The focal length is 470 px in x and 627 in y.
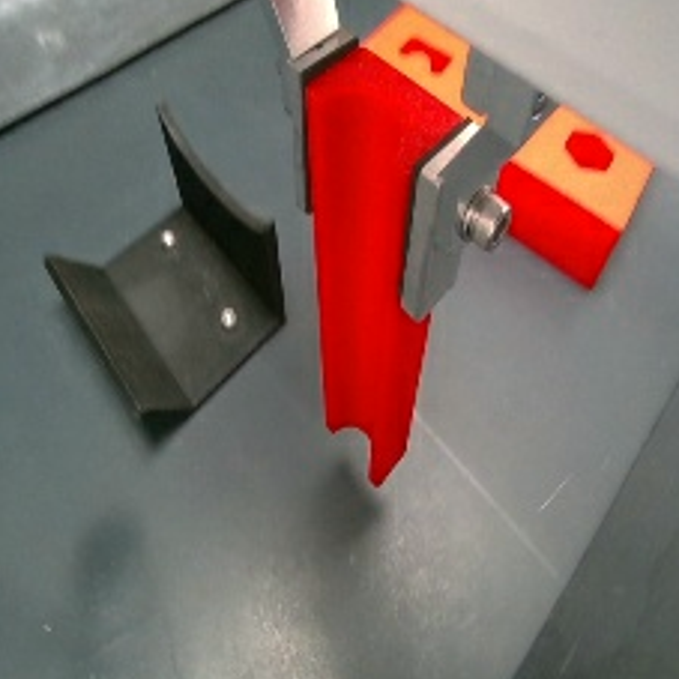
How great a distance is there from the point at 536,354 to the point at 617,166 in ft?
0.39

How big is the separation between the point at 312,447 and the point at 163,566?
98 millimetres

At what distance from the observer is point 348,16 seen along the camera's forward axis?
0.50 metres

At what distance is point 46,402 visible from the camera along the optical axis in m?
0.30

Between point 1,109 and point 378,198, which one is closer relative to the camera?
point 378,198

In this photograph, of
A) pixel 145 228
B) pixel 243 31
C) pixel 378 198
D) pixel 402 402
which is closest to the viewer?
pixel 378 198

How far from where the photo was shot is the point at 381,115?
5.09 inches

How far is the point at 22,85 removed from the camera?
0.41 meters

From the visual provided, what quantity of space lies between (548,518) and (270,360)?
0.19 metres

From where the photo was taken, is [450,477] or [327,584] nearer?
[327,584]

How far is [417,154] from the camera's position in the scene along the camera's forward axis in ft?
0.41

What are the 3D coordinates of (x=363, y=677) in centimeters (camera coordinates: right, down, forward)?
(1.2, 12.9, 23.9)

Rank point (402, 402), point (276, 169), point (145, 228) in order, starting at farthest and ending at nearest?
point (276, 169), point (145, 228), point (402, 402)

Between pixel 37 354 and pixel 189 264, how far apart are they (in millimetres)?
111

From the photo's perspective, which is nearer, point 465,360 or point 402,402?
point 402,402

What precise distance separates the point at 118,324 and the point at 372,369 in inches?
7.63

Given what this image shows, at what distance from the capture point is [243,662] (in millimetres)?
241

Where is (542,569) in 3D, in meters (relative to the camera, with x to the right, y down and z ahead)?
(0.114, 0.097, 0.261)

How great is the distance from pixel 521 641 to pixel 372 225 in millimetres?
194

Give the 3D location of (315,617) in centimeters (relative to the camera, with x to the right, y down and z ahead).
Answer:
(-1.3, 11.1, 25.1)

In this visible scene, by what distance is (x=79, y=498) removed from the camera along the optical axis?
0.907ft

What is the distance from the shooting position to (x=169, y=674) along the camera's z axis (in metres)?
0.24

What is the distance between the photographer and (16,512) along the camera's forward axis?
27.2cm
